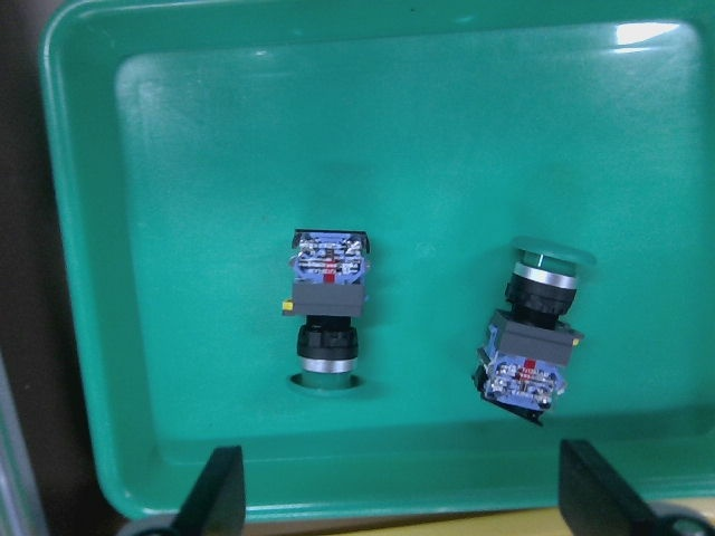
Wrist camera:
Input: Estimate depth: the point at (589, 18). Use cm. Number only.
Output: 24.4
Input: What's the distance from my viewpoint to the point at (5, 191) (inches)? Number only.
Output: 10.3
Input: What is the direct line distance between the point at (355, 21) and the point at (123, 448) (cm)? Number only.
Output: 23.7
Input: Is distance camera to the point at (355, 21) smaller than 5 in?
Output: no
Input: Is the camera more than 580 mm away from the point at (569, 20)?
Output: no
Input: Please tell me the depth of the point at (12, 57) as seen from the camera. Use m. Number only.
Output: 0.254
